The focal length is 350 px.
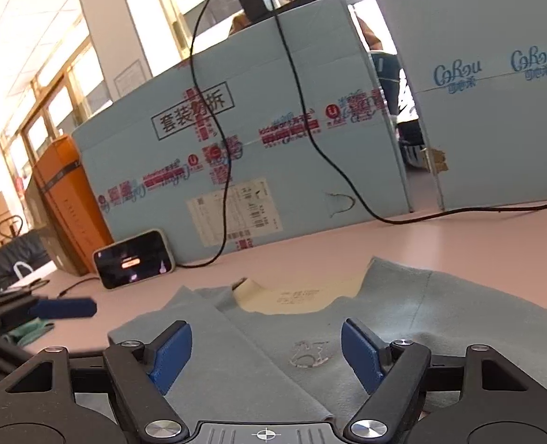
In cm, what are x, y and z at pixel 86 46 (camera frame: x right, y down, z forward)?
(-171.5, -165.2, 261.7)

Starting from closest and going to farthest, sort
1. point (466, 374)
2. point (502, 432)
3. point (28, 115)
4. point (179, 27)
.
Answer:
point (502, 432) → point (466, 374) → point (179, 27) → point (28, 115)

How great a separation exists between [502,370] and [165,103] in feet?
1.57

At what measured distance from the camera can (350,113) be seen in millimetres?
382

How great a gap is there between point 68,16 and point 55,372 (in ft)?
11.65

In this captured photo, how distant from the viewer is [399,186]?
393 millimetres

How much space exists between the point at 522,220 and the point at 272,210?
0.992ft

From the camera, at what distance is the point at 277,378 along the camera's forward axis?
0.20 m

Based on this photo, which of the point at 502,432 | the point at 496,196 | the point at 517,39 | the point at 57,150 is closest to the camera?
the point at 502,432

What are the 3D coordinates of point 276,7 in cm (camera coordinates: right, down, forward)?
(0.5, -31.0, 43.8)

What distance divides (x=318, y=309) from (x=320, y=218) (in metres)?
0.18

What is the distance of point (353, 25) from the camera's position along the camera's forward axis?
34.1 centimetres

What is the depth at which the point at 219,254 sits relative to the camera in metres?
0.48

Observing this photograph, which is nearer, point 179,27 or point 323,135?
point 323,135

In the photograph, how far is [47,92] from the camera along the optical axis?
3139 millimetres

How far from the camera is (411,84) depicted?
1.092 ft

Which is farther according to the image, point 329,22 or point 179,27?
point 179,27

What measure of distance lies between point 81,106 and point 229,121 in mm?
3406

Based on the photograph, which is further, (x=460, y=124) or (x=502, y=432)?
(x=460, y=124)

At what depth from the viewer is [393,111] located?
531 millimetres

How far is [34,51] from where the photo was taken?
8.628 feet

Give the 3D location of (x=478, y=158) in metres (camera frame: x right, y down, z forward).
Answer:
(0.218, -0.070, 0.325)

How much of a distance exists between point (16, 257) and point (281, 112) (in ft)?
7.33
